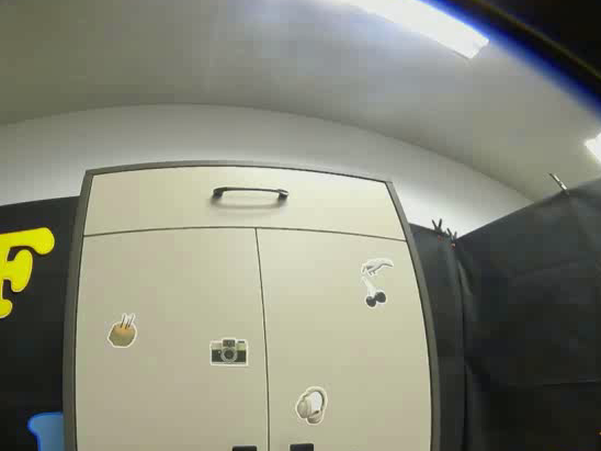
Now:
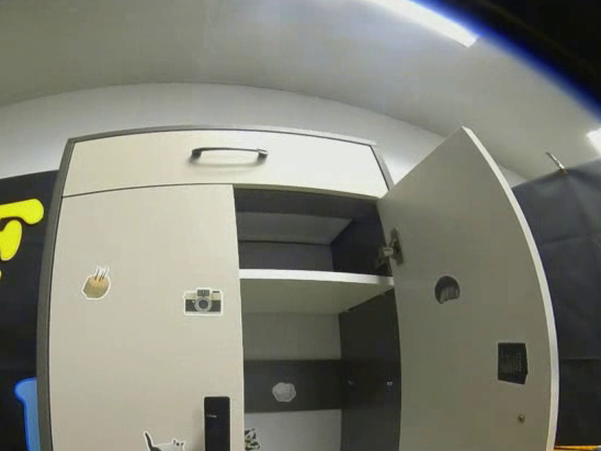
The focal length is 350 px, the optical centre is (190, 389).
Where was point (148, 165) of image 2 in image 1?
[170, 204]
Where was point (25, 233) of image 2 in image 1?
[36, 263]
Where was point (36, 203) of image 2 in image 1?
[47, 232]
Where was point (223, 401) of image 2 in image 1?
[250, 450]
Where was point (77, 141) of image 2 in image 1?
[96, 173]
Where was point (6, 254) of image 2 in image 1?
[17, 285]
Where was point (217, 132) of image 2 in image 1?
[237, 169]
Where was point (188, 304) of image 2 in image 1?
[214, 354]
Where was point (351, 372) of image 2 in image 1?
hidden
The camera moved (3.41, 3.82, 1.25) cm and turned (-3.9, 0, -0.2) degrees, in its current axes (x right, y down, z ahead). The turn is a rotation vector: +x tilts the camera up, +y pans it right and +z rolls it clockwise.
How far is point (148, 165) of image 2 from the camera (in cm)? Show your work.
In image 1: (170, 204)
Lens distortion: too large to triangulate
Estimated depth ~ 42.5 cm
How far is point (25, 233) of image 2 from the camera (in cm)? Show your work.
In image 1: (36, 263)
Lens distortion: too large to triangulate
Estimated depth ~ 81.5 cm
